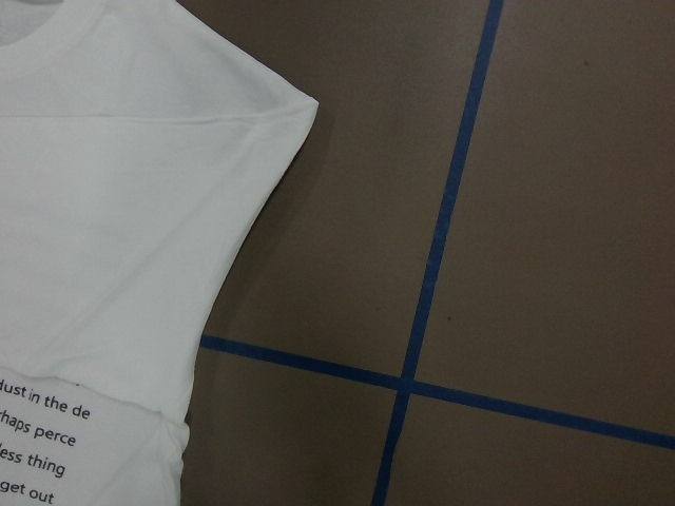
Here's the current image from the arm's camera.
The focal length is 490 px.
The depth at the point at <18, 238> is 36.7 cm.
In camera coordinates, the point at <220, 466> has a depth of 37.3 cm.
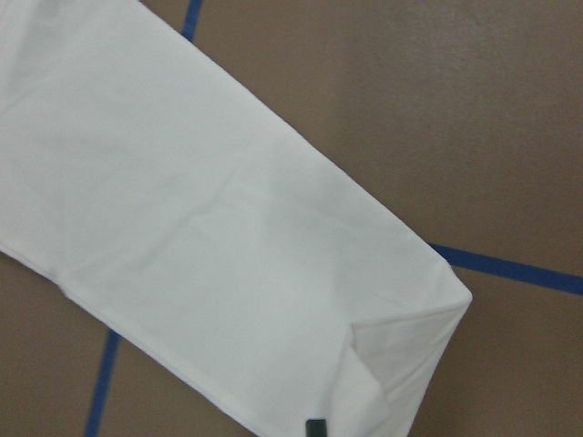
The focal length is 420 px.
The depth at the point at <326, 39> is 27.7 cm.
In camera coordinates, the point at <360, 16> has a depth of 27.4 cm.
